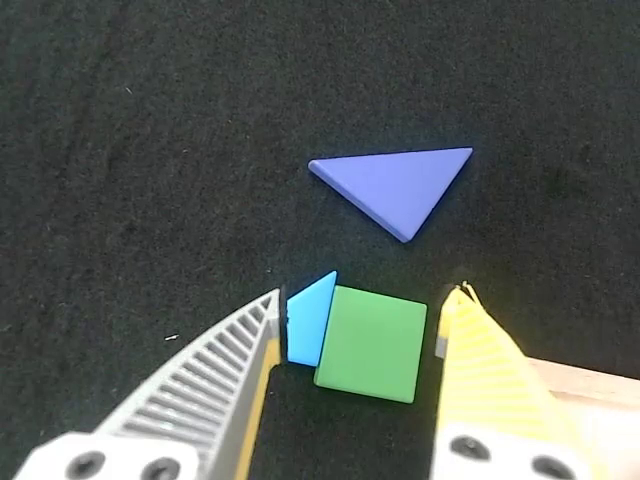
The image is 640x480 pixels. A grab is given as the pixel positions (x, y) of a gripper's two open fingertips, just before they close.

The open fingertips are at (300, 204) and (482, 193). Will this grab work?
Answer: No

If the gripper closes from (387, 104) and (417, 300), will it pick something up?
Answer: Yes

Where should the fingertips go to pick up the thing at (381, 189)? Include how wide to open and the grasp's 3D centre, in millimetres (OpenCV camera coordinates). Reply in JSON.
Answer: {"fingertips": [[385, 131], [407, 271]], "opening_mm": 56, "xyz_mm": [33, -13, 175]}

